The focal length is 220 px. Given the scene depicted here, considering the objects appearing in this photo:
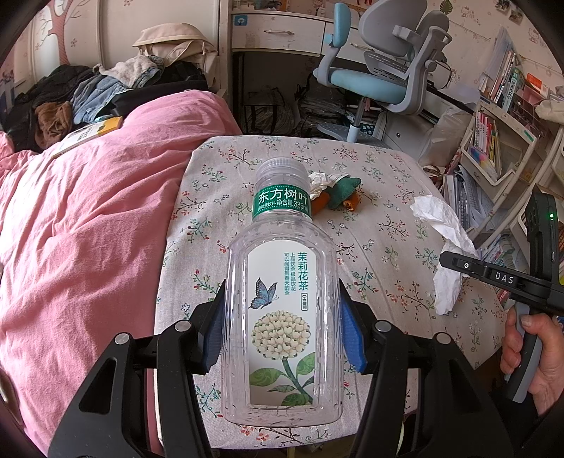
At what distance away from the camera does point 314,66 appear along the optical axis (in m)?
1.16

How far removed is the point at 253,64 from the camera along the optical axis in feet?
3.79

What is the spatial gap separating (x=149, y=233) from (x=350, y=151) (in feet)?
1.32

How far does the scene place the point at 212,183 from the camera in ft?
1.06

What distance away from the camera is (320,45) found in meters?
0.71

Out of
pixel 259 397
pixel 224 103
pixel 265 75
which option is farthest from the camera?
pixel 265 75

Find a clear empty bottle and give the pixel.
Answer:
(282, 317)

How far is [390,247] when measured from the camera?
0.28 metres

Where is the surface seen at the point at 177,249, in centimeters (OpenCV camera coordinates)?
(-12.1, 2.4, 23.6)

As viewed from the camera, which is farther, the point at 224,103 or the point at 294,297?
the point at 224,103

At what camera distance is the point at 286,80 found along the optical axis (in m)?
1.25

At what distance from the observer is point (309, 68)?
3.878 ft

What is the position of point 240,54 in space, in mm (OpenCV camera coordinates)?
(-208, -903, 833)

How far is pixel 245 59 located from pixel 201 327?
1594 mm

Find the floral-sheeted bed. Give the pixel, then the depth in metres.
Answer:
(381, 225), 0.303 metres

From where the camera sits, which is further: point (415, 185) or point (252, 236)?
point (415, 185)

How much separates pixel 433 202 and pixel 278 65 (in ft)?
4.83

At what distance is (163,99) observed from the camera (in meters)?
0.45

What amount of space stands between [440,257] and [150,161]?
43.0cm
